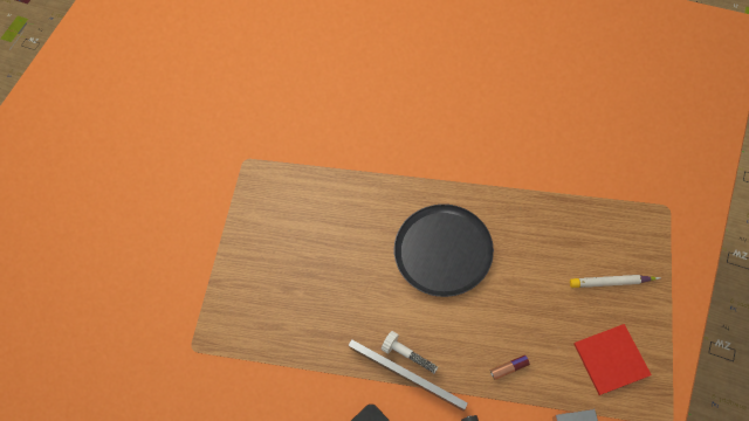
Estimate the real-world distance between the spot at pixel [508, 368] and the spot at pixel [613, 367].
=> 133 millimeters
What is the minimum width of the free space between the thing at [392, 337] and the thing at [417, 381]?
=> 7 millimeters
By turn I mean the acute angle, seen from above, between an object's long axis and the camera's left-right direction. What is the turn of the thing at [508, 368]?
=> 22 deg
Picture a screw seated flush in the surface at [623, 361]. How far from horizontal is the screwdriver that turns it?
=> 90 deg
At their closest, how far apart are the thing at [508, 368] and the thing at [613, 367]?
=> 66 millimeters
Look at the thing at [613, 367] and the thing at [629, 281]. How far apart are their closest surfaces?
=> 53 millimeters
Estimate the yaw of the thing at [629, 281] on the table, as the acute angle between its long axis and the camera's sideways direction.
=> 2 deg
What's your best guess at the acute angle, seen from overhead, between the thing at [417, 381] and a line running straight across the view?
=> 29 deg
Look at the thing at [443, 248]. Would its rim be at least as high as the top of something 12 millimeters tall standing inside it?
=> no
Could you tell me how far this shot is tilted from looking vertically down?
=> 25 deg
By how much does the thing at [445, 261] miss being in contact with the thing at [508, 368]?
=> 106 millimeters
